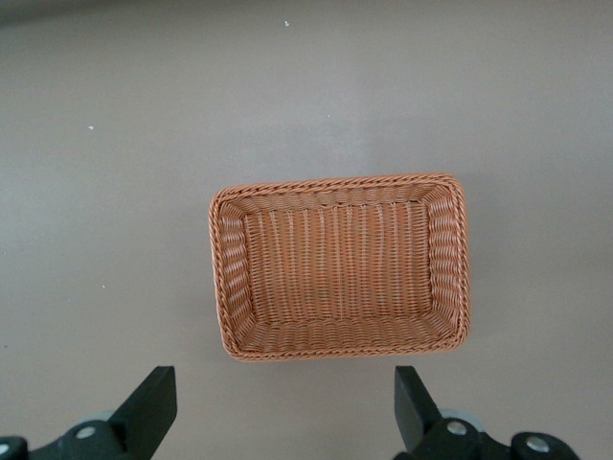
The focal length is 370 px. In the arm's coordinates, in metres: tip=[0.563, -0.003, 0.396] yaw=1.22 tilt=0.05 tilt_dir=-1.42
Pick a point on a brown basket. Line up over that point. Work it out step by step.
Brown basket: at (332, 267)
Spot straight below the gripper: (314, 246)
Gap right in the image: about 0.026 m
Gap up in the image: about -0.033 m
Image right, in the arm's axes = (cos(yaw), sin(yaw)) = (cos(1.22), sin(1.22)) = (0.344, 0.939)
Image up, in the arm's axes = (-sin(yaw), cos(yaw)) = (-0.939, 0.344)
Move = gap right * image right + gap up * image up = 0.026 * (0.344, 0.939) + (-0.033) * (-0.939, 0.344) = (0.040, 0.013) m
Target = tip + move = (0.563, -0.003) + (0.040, 0.013) = (0.603, 0.010) m
Length of the move = sqrt(0.040^2 + 0.013^2) = 0.042 m
Lined up to begin with (within 0.02 m)? 0.042 >= 0.02, so no
